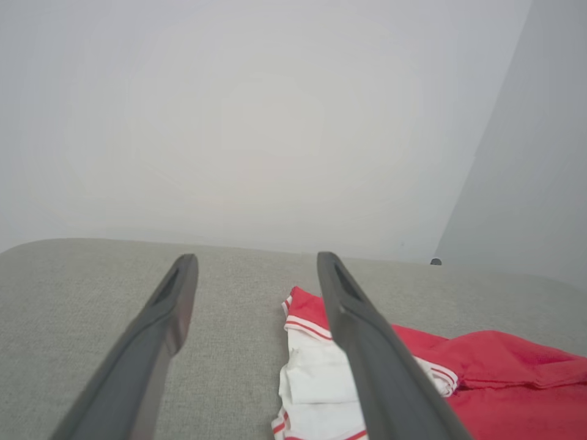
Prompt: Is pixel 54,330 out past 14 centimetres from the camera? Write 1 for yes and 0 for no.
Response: 1

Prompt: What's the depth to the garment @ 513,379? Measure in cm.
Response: 30.2 centimetres

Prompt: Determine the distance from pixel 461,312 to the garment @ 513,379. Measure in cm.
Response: 12.9 centimetres

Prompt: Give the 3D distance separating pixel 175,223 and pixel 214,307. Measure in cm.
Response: 38.7 centimetres

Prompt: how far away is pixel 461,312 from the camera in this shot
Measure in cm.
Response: 42.6 centimetres

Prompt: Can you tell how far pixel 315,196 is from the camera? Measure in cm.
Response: 71.5 centimetres

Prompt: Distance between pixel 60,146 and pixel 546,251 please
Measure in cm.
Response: 128.1 centimetres

